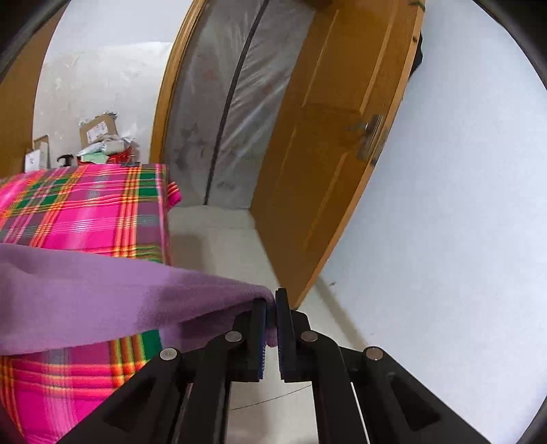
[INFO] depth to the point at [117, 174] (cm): 33.2
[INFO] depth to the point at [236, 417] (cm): 58.3
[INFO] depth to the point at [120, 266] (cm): 14.5
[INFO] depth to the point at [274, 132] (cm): 144.8
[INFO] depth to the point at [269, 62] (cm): 110.9
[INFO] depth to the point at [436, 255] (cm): 63.0
